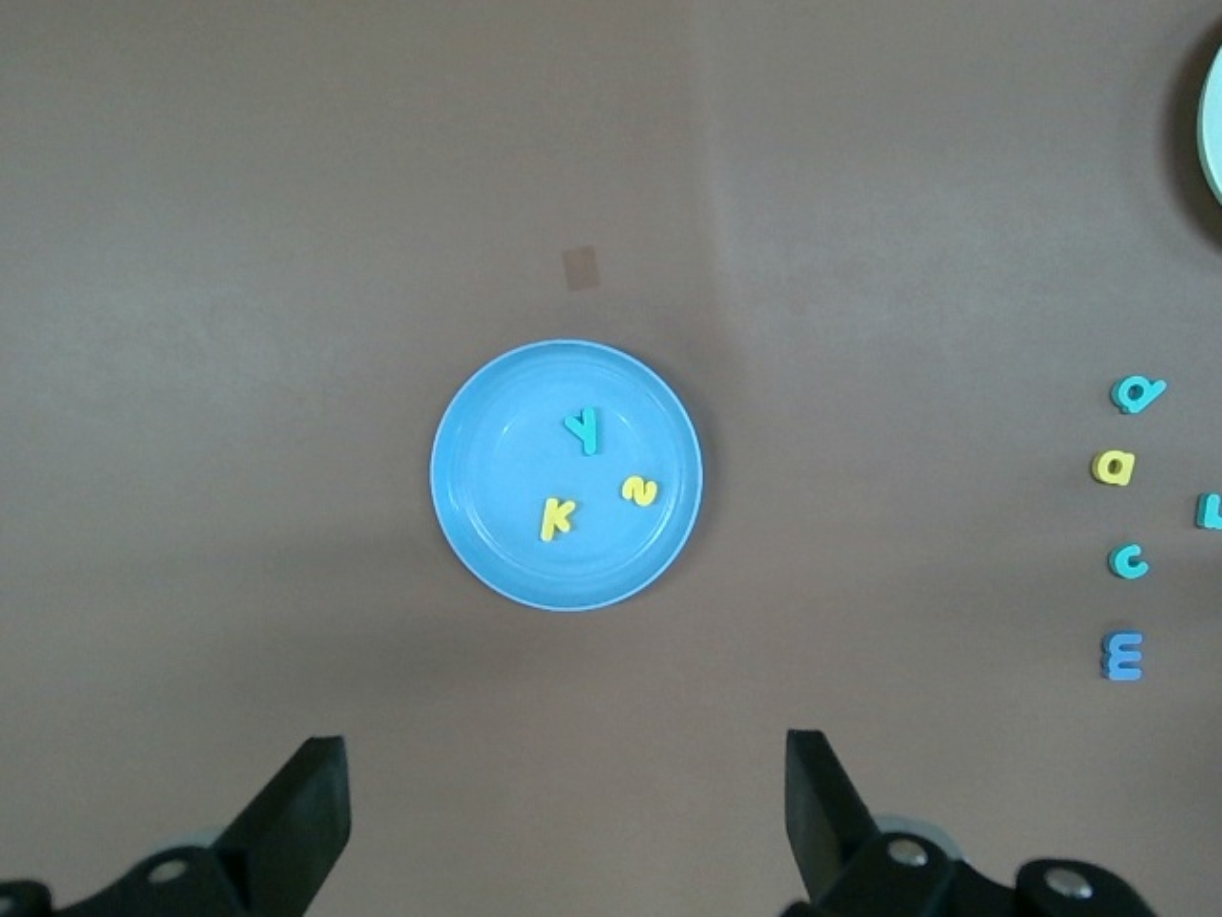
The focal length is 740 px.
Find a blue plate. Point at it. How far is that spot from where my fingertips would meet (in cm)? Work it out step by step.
Where the fingertips would meet: pixel (570, 746), depth ≈ 16.4 cm
Blue plate: pixel (566, 421), depth ≈ 54.9 cm
Ahead = object depth − fingertip depth = 54.9 − 16.4 = 38.5 cm
Right of the fingertips ≈ -2.7 cm
Down from the fingertips ≈ -9.6 cm
Total distance = √(ahead² + right² + down²) = √(38.5² + (-2.7)² + (-9.6)²) = 39.8 cm
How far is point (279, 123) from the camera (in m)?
0.541
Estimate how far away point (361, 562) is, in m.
0.575
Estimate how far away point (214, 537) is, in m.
0.578
